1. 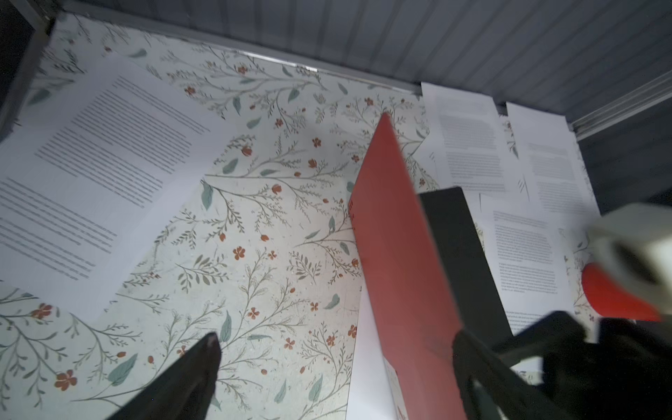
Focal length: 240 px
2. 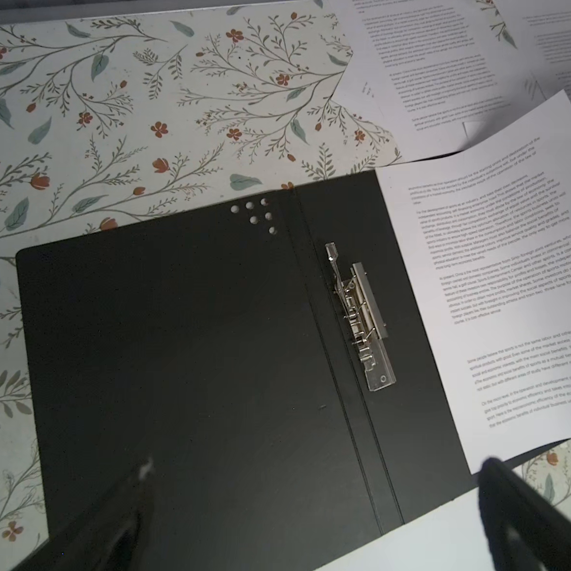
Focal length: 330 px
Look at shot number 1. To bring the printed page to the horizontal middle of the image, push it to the right.
